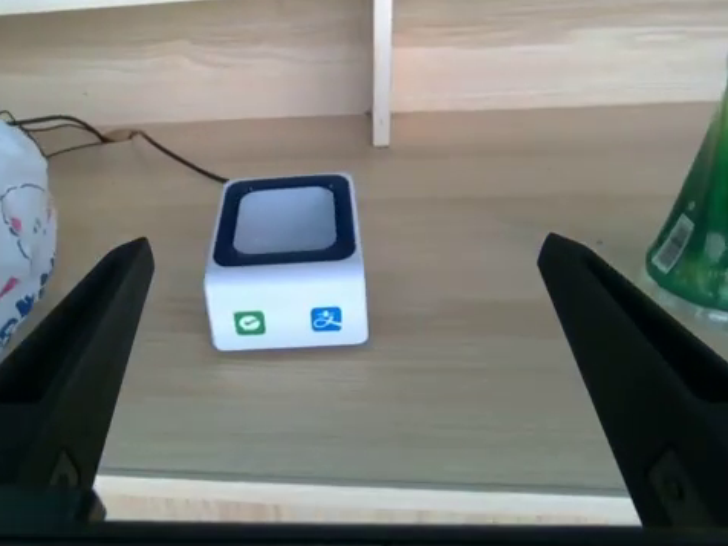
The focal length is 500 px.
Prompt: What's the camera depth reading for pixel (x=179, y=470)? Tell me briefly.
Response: In this image, the depth of pixel (x=179, y=470) is roughly 24.6cm.

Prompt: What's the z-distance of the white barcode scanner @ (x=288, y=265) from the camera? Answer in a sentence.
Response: The camera is separated from the white barcode scanner @ (x=288, y=265) by 28.3cm.

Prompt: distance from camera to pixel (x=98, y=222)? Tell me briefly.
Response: The camera depth at pixel (x=98, y=222) is 44.5cm.

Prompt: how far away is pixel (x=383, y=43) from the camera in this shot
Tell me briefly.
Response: The range from the camera to pixel (x=383, y=43) is 48.9cm.

